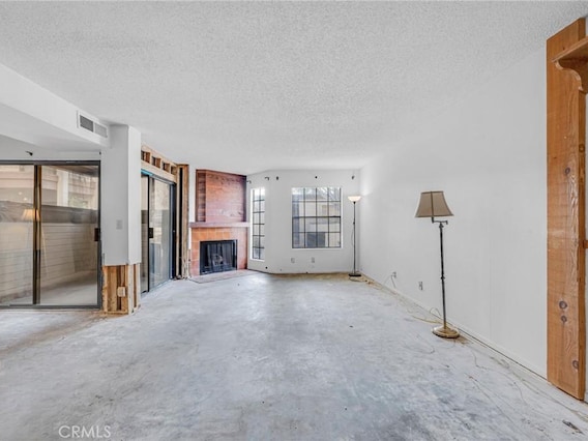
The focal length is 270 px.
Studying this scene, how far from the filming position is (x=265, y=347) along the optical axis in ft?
8.86

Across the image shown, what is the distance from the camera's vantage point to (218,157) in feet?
17.8

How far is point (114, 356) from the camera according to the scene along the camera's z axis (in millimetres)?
2451

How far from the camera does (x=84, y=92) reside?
2.70m

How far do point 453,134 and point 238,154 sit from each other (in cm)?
356

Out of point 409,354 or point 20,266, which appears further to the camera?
point 20,266

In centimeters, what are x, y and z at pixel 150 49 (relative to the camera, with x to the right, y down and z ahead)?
(-111, -132, 203)

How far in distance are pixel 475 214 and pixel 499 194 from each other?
355mm

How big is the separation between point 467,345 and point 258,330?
217 centimetres

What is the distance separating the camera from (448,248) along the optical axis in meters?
3.31

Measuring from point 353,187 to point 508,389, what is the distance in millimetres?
5113

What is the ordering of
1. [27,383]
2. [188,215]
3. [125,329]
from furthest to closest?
[188,215], [125,329], [27,383]

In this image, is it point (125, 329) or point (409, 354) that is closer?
point (409, 354)

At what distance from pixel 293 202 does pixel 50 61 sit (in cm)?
514

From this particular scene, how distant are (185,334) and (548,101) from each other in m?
3.92

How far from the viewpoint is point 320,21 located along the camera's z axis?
179 cm

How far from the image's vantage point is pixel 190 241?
19.9 feet

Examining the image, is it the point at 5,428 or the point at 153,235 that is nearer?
the point at 5,428

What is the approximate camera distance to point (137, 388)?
1983mm

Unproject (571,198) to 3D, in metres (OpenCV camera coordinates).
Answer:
(1.92, -0.15, 1.97)

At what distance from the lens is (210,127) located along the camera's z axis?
3.74m

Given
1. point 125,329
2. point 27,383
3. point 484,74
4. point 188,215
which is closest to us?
point 27,383

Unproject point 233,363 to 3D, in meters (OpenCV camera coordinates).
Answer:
(-0.55, 1.27, 2.37)
